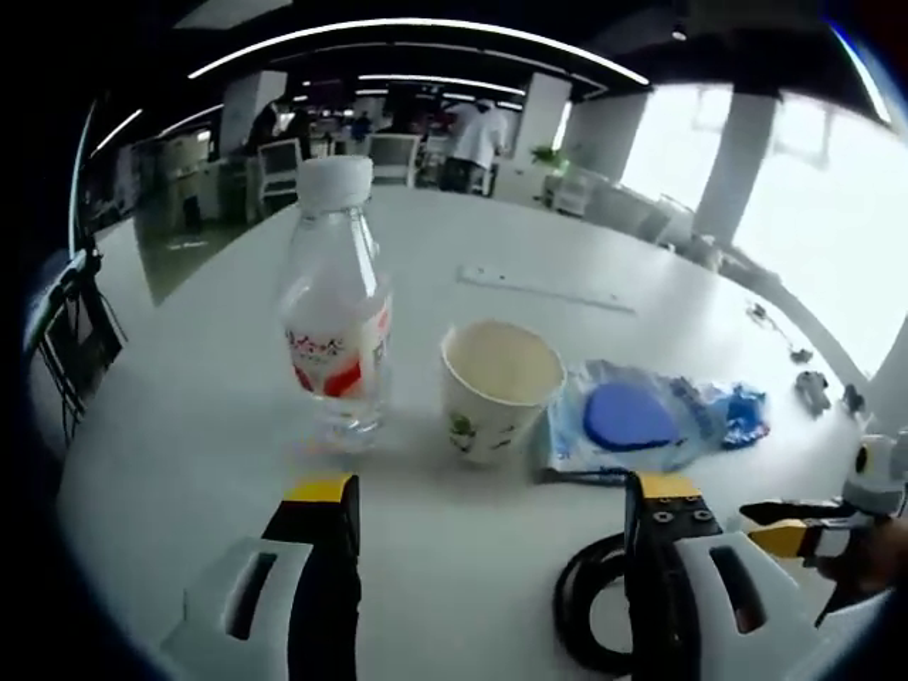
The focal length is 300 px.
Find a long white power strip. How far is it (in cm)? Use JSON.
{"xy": [477, 275], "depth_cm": 42.3}
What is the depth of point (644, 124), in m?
2.86
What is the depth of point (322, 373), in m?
0.13
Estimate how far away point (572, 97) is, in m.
4.03
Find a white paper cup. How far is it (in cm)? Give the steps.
Position in the image: (502, 372)
Opposite edges: (447, 429), (528, 331)
Size in pixels = sqrt((528 - 447)^2 + (429 - 331)^2) = 127 px
True size: about 8.2 cm
Depth = focal length * true size / size in pixels = 300 * 8.2 / 127 = 19.4 cm
